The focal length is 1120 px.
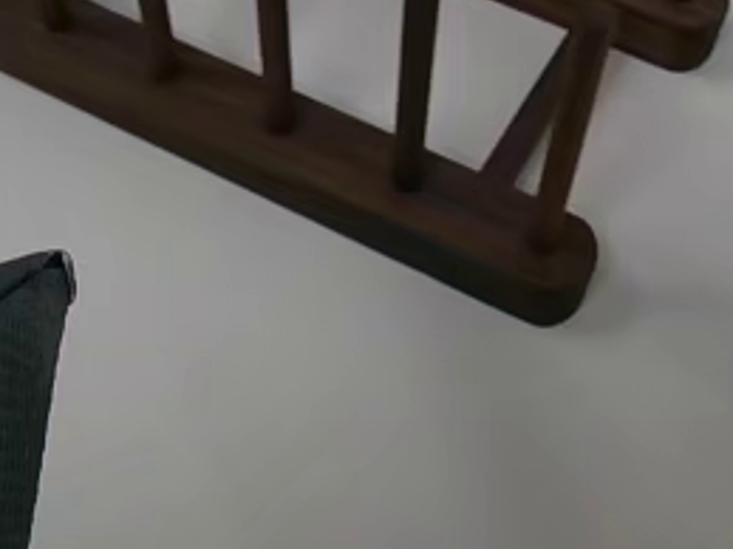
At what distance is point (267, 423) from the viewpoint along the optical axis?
26.0 cm

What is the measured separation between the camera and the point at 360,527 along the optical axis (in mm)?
247

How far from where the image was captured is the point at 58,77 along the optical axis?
0.300 meters

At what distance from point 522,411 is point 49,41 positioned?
0.157m

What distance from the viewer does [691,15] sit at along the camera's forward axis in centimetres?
30.2

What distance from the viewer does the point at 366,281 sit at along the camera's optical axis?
0.919 ft

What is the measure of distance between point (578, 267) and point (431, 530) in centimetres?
6.8

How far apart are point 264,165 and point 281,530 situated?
0.089m

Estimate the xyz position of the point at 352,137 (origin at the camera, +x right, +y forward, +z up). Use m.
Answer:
(-0.003, 0.281, 0.035)

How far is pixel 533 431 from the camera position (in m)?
0.259

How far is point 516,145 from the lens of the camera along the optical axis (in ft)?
0.970

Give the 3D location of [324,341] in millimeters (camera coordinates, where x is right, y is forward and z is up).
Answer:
(-10, 271, -16)

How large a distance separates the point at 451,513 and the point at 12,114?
16.0 cm

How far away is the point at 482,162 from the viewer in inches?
11.81

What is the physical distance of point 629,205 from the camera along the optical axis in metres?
0.292

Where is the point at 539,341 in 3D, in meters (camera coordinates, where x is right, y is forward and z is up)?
(0.041, 0.271, -0.016)

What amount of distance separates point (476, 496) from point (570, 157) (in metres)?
0.077
